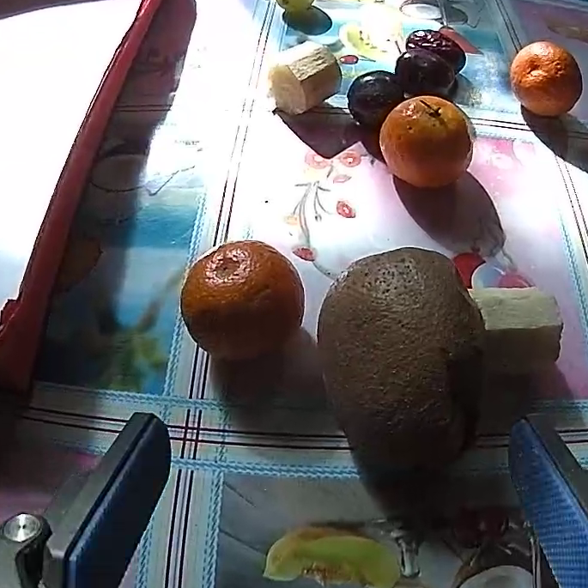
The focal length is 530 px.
1. Compared with the kiwi near (399,326), is the orange near (242,295) on the right or the left in the picture?
Left
2. Given a 2 cm finger opening, is the kiwi near (399,326) too wide?
Yes
3. Is the orange near (242,295) thinner than 2 cm in width?
No
